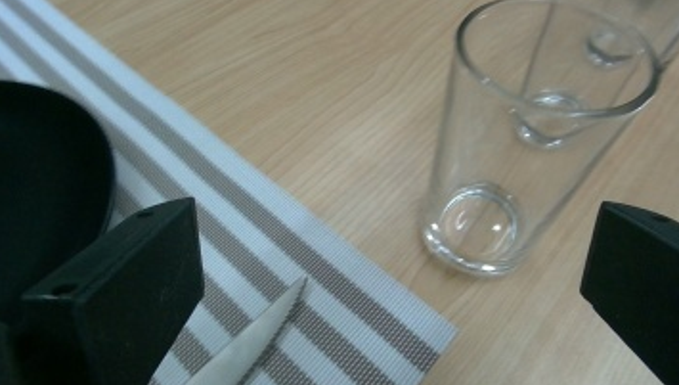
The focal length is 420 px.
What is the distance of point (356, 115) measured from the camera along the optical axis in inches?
10.74

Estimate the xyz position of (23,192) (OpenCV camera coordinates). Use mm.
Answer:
(-174, 0, 233)

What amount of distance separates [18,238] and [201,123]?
11.6cm

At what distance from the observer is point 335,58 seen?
0.308 meters

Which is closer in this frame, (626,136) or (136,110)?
(626,136)

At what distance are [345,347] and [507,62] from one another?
0.461 feet

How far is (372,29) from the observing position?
1.079ft

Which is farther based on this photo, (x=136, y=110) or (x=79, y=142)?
(x=136, y=110)

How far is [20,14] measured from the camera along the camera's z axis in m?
0.356

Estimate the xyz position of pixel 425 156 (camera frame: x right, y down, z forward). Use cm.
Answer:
(5.2, -2.2, 25.1)

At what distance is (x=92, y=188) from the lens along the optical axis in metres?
0.223

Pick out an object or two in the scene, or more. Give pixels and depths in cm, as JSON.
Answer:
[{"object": "knife", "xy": [226, 366], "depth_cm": 17.7}, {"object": "black plate", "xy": [16, 175], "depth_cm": 24.0}]

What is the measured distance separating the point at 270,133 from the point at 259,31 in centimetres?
11.2

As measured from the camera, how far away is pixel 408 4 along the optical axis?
34.9 centimetres

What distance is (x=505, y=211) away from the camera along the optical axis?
157 millimetres

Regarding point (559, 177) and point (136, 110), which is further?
point (136, 110)

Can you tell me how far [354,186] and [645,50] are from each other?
147 millimetres

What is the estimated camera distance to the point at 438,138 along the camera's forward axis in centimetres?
16.4
